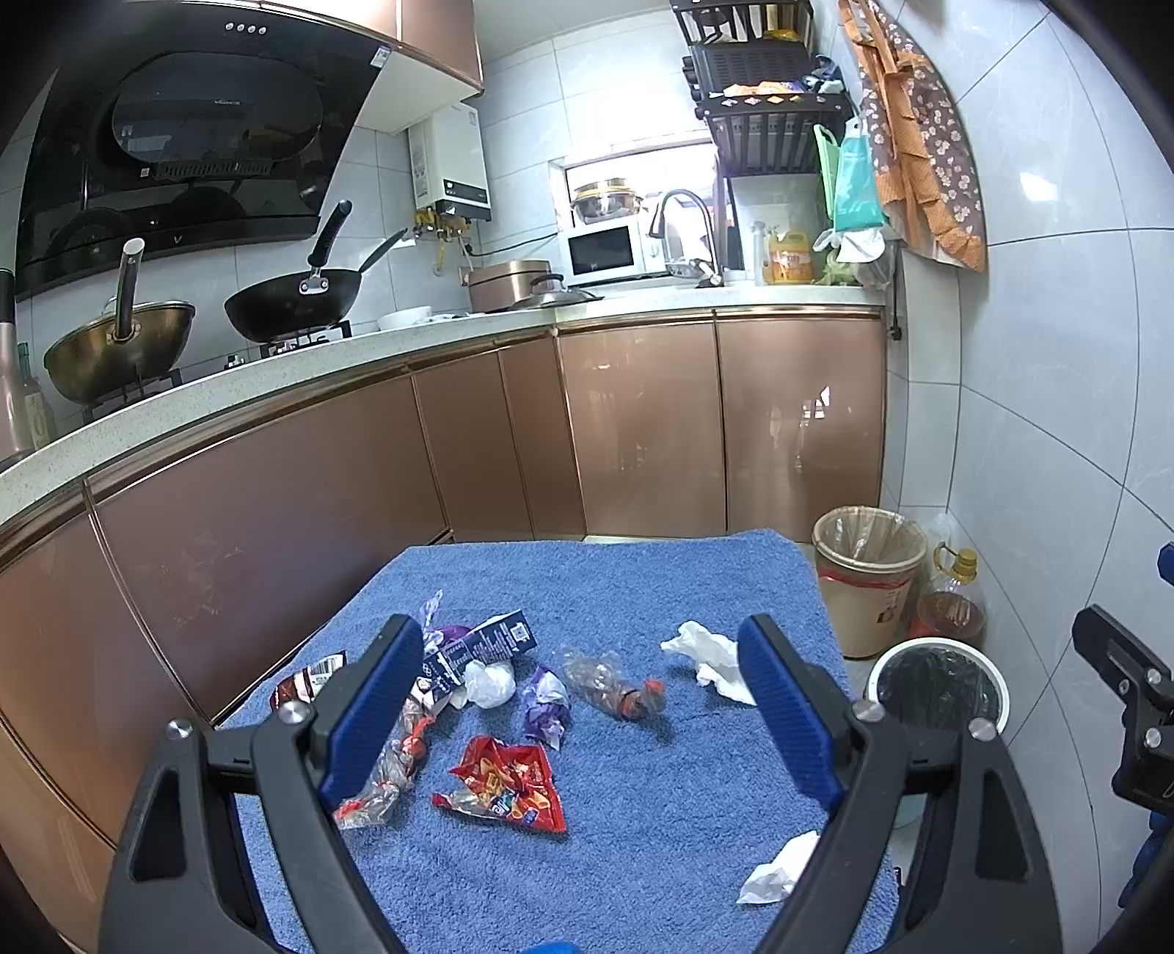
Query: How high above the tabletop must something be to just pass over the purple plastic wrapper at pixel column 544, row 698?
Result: Its top is 3.0 centimetres up.
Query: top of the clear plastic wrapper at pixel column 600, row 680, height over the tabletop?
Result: It reaches 4.1 centimetres.
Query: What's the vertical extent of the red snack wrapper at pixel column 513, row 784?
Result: Its top is 6.3 centimetres up.
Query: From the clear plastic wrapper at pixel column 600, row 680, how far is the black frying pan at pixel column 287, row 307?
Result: roughly 82.7 centimetres
